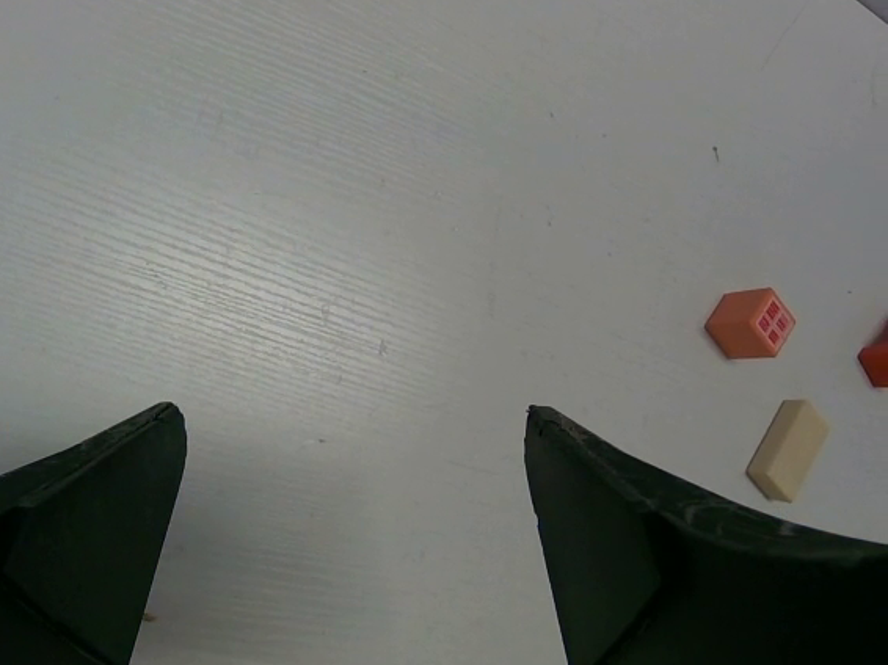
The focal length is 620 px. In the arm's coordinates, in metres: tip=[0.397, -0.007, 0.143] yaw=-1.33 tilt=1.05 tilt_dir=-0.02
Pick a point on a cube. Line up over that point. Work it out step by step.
Cube: pixel (750, 323)
Where the gripper would land: (243, 416)
Gap right in the image: about 0.279 m
Gap up in the image: about 0.053 m
Image right, in the arm's axes = (cos(yaw), sin(yaw)) = (cos(-1.33), sin(-1.33)) = (0.238, -0.971)
Image up, in the arm's axes = (-sin(yaw), cos(yaw)) = (0.971, 0.238)
Move = gap right * image right + gap up * image up = 0.279 * (0.238, -0.971) + 0.053 * (0.971, 0.238) = (0.118, -0.258) m
Target = tip + move = (0.397, -0.007) + (0.118, -0.258) = (0.515, -0.265) m
Distance to move = sqrt(0.118^2 + (-0.258)^2) = 0.284 m
Lined up already (within 0.02 m)? 0.284 >= 0.02, so no
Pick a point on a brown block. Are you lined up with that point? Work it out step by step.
Brown block: pixel (782, 461)
Where the gripper would land: (243, 416)
Gap right in the image: about 0.325 m
Gap up in the image: about -0.026 m
Image right, in the arm's axes = (cos(yaw), sin(yaw)) = (cos(-1.33), sin(-1.33)) = (0.238, -0.971)
Image up, in the arm's axes = (-sin(yaw), cos(yaw)) = (0.971, 0.238)
Move = gap right * image right + gap up * image up = 0.325 * (0.238, -0.971) + (-0.026) * (0.971, 0.238) = (0.052, -0.322) m
Target = tip + move = (0.397, -0.007) + (0.052, -0.322) = (0.449, -0.329) m
Distance to move = sqrt(0.052^2 + (-0.322)^2) = 0.326 m
Lined up (within 0.02 m)? 0.326 >= 0.02, so no
